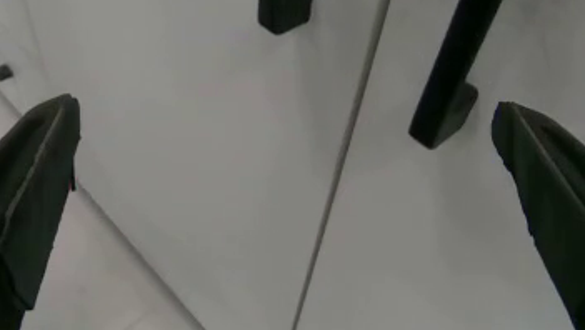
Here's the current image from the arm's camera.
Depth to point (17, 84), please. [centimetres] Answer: Roughly 71.5 cm
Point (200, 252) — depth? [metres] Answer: Roughly 0.491 m
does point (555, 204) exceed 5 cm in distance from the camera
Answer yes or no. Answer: Yes
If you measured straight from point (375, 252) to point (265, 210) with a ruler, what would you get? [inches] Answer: Roughly 3.6 in
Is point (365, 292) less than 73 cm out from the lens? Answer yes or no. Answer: Yes
